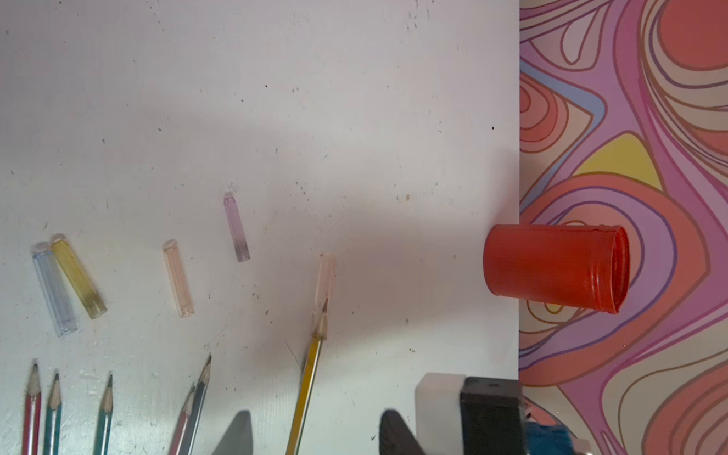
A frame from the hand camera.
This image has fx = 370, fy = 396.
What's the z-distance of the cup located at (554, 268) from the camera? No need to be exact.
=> Maybe 20 inches.
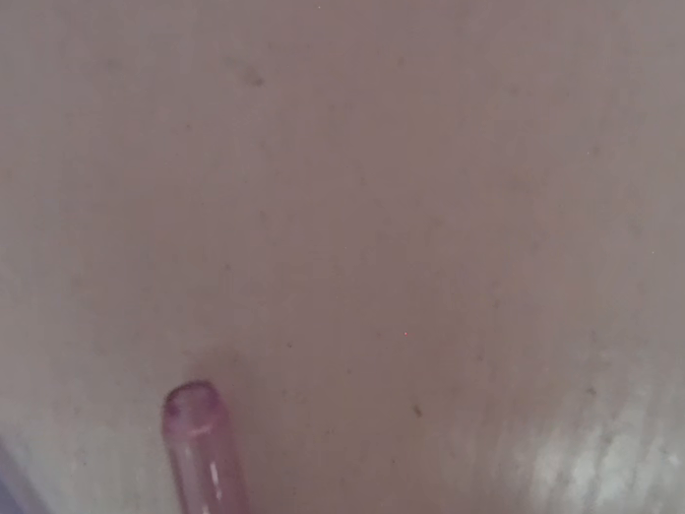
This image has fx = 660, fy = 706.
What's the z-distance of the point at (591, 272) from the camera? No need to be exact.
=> Maybe 3 inches.
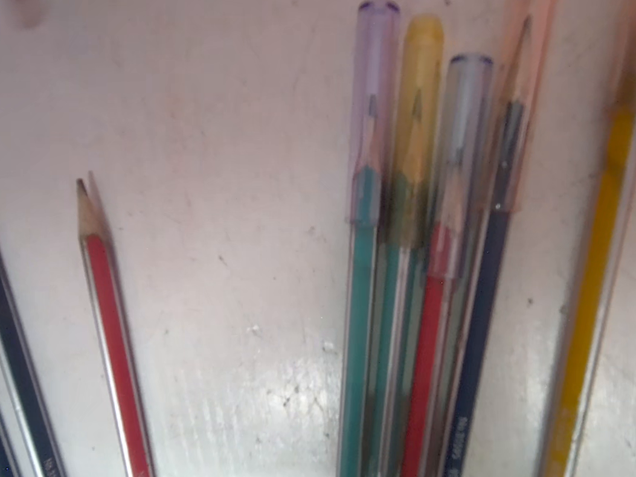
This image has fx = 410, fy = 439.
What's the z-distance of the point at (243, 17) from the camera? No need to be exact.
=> Maybe 4 inches.
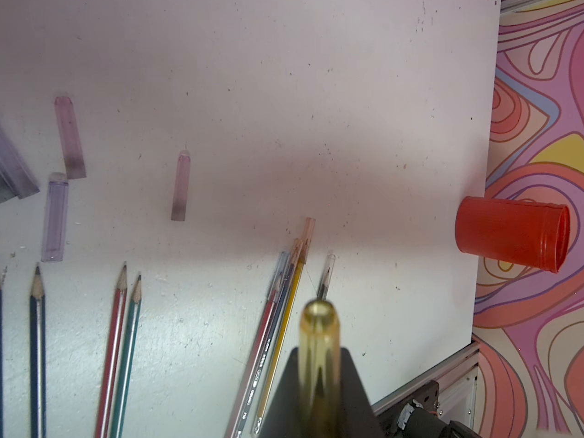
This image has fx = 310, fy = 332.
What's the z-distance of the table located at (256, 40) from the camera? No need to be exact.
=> Maybe 11 inches.
